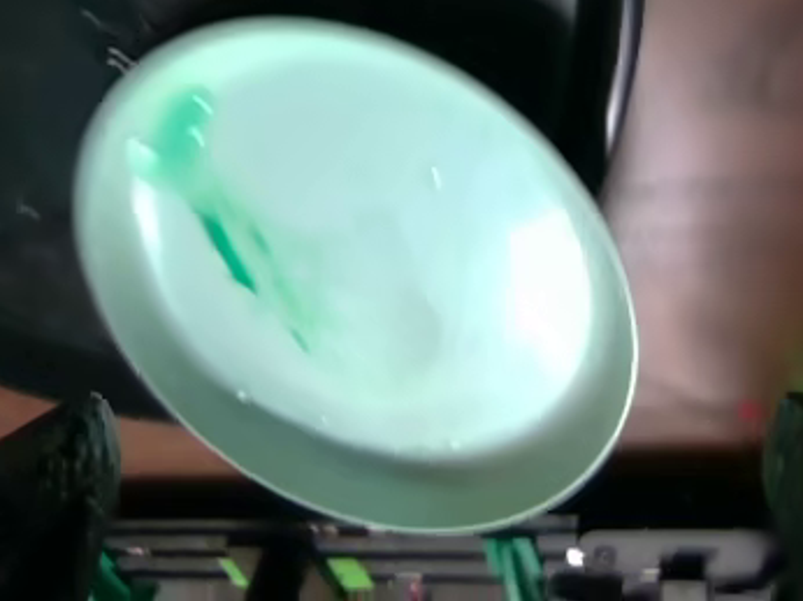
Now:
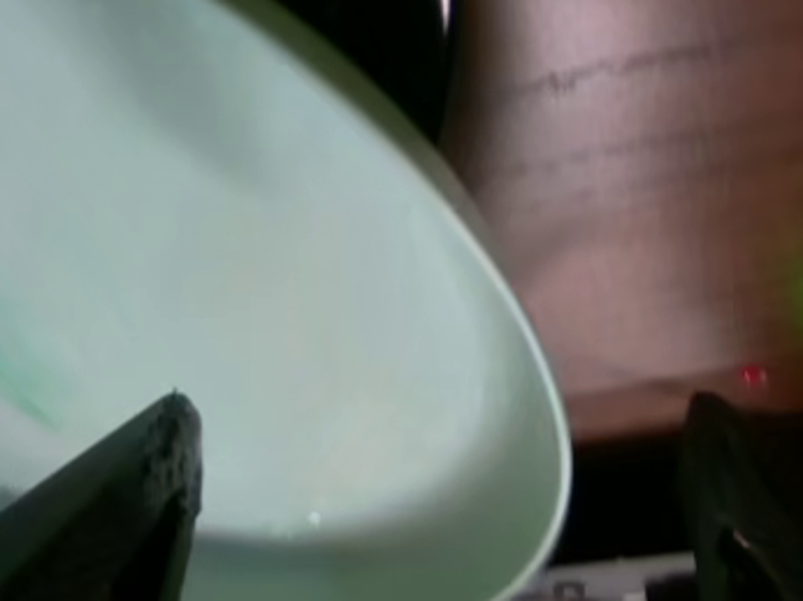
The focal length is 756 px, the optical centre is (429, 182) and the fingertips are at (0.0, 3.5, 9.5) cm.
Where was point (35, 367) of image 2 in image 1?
[317, 309]
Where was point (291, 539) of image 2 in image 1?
[432, 460]
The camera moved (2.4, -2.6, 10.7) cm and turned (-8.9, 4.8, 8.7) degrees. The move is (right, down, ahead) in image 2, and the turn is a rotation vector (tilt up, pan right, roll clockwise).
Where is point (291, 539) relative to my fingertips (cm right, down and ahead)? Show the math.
In image 1: (432, 460)
Lens distortion: small
Without the rotation = (432, 460) rotated by (8.9, -4.8, -8.7) degrees = (402, 335)
Shift in y = 335 - 539 = -204 px
Pixels from centre = 335 - 182 = 153 px
Depth = (focal length * move down - pixels from centre * move ahead) / shift = (756 * (-2.6) - 153 * 10.7) / (-204) = (-1965.6 - 1637.1) / (-204) = -3602.7 / (-204) = 17.7 cm
Right of the camera = (x - centre x) * depth / focal length = (291 - 429) * 17.7 / 756 = -3.2 cm
Down from the camera = (y - centre y) * depth / focal length = (539 - 182) * 17.7 / 756 = 8.4 cm
From the fingertips = (right, down, depth) - fingertips = (-3.2, 8.4, 17.7) - (0.0, 3.5, 9.5) = (-3.2, 4.9, 8.2) cm
Would closing now pinch that exact spot? no
